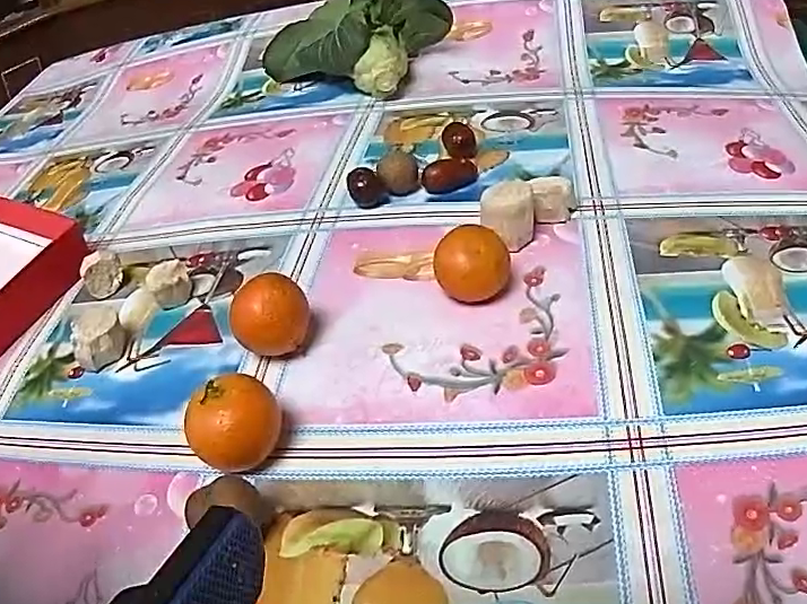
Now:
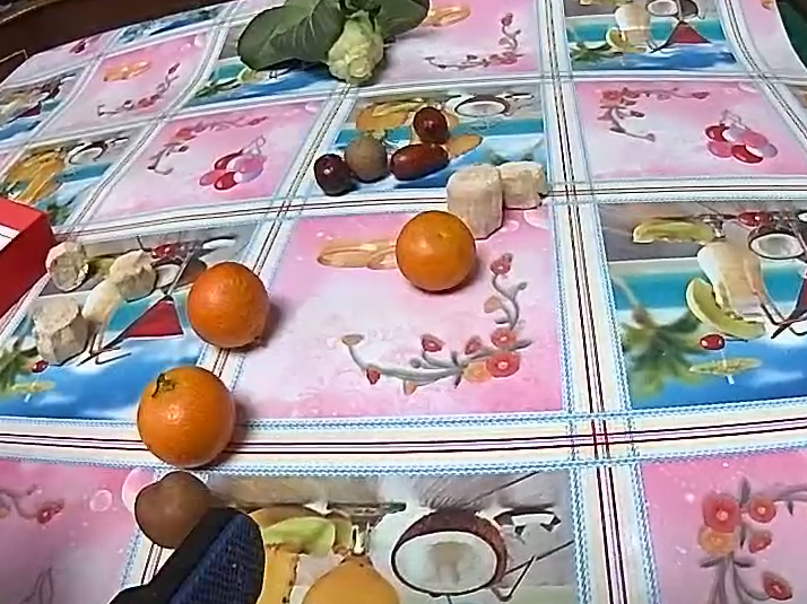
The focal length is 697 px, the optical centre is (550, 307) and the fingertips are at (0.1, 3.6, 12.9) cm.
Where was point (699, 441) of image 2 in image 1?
[728, 446]
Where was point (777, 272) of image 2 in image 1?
[798, 285]
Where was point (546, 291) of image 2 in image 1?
[578, 303]
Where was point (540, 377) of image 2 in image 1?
[576, 385]
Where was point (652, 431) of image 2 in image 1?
[684, 436]
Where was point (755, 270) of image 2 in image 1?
[777, 283]
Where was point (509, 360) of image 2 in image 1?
[545, 369]
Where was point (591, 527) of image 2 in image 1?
[629, 527]
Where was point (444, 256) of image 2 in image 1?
[481, 269]
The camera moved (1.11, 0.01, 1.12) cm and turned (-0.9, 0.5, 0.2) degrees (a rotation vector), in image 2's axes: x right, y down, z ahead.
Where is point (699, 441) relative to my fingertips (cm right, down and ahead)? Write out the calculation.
Match in image 1: (728, 446)
Lens distortion: too large to triangulate
Estimated depth ≈ 22.0 cm
Right of the camera ≈ 4.8 cm
Down from the camera ≈ 4.4 cm
Offset = (right, down, depth) − fingertips = (4.8, 4.4, 22.0) − (0.1, 3.6, 12.9) = (4.7, 0.8, 9.1) cm
Between the fingers? no
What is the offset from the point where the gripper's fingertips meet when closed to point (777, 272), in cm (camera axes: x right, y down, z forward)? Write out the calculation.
Match in image 1: (798, 285)
Lens distortion: too large to triangulate
Estimated depth ≈ 28.5 cm
Right of the camera ≈ 9.6 cm
Down from the camera ≈ -1.5 cm
Offset = (right, down, depth) − fingertips = (9.6, -1.5, 28.5) − (0.1, 3.6, 12.9) = (9.5, -5.1, 15.6) cm
Between the fingers? no
